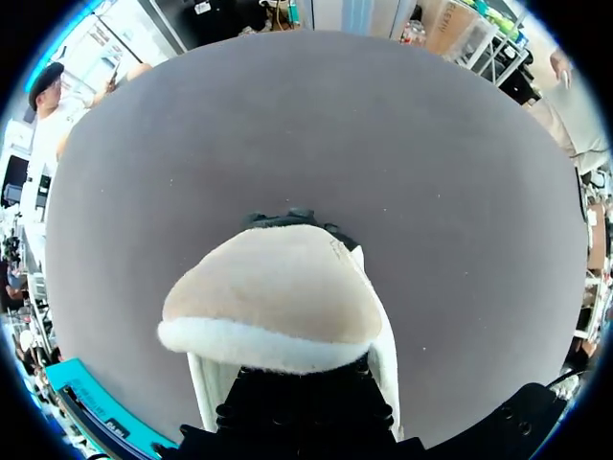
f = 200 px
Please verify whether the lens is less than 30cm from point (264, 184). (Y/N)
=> Y
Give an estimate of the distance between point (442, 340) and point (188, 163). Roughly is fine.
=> Straight line: 29cm.
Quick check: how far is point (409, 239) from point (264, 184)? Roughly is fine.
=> Somewhere around 12cm.
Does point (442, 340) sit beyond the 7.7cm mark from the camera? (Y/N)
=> Y
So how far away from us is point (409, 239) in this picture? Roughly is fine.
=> The depth is 14cm.
